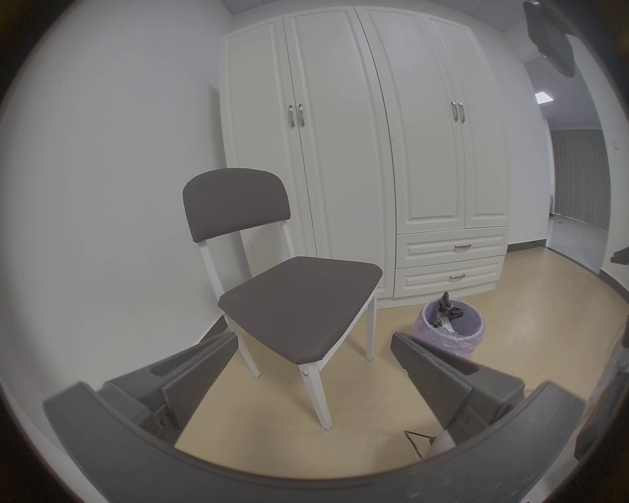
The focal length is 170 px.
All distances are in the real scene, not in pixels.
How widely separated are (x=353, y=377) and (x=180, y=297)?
83.0 cm

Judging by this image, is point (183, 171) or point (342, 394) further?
point (183, 171)

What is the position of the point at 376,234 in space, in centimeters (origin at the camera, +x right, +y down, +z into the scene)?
(29.9, -8.7, 78.6)

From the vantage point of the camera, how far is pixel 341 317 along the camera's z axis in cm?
31.7

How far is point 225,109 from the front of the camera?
64.9cm

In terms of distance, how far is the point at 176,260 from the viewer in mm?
656

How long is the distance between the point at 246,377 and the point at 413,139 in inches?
50.65

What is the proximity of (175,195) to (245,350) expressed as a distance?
77.0cm

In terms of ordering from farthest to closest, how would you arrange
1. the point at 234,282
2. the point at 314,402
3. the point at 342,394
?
the point at 234,282 → the point at 342,394 → the point at 314,402

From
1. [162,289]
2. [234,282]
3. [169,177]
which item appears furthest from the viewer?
[234,282]

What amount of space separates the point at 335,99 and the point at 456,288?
1.203 meters

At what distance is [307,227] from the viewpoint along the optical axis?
81.5 centimetres

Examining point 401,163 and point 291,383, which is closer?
point 291,383

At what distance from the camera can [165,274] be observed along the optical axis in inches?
23.08

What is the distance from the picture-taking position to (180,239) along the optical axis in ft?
2.245

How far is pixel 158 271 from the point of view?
555mm

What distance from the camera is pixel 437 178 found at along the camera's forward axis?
2.147 ft

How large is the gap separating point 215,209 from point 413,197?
2.651ft

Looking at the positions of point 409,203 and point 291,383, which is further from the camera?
point 409,203

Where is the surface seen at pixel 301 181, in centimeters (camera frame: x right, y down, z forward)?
(-5.7, -32.5, 74.5)

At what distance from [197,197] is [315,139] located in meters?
0.553

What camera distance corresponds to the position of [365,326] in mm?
829

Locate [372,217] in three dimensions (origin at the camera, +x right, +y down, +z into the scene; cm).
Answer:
(27.5, -16.2, 76.1)
